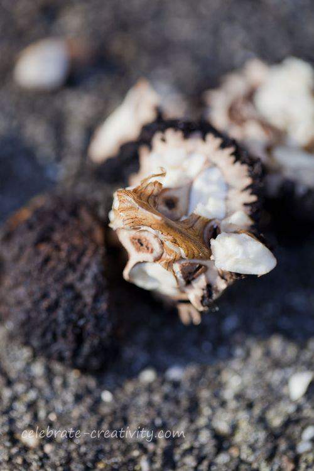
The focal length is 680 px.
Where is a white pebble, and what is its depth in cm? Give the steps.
Position in the image: (43, 64)
Endpoints: (17, 83), (67, 48)
Size in pixels = √((67 - 17)² + (83 - 48)²) = 61 px
Physical size ≈ 1.2 cm
Depth = focal length · physical size / size in pixels = 680 · 1.2 / 61 = 13.4 cm
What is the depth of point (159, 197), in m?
0.101
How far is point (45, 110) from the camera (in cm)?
13.4
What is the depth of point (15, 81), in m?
0.136
